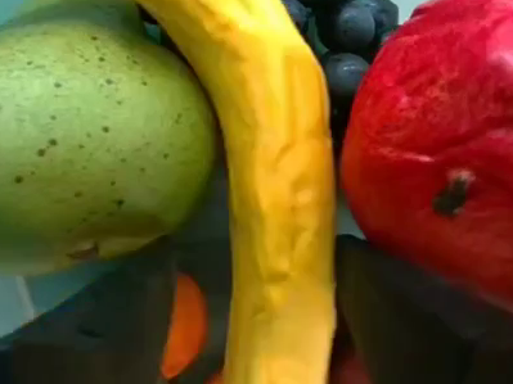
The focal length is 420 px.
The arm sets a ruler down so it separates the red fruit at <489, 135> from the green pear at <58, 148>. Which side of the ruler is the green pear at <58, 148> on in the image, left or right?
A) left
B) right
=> A) left
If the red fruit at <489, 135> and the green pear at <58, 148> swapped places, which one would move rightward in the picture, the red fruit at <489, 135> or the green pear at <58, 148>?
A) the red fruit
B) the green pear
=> B) the green pear
